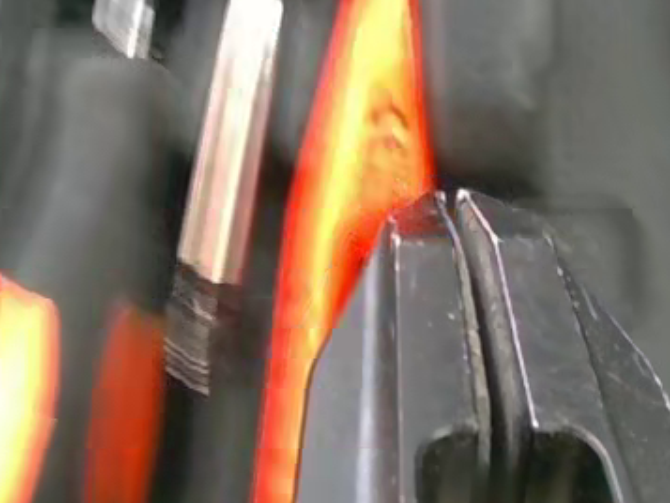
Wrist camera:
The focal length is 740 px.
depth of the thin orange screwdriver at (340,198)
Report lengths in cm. Estimated at 9.7 centimeters.
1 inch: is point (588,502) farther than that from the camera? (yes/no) Yes.
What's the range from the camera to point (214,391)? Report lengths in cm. Roughly 10.2 centimeters from the viewpoint.
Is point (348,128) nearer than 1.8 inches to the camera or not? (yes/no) No.
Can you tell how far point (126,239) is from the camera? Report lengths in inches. The depth is 4.1 inches.
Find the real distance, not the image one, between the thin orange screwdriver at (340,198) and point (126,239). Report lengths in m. Straight line: 0.030 meters.
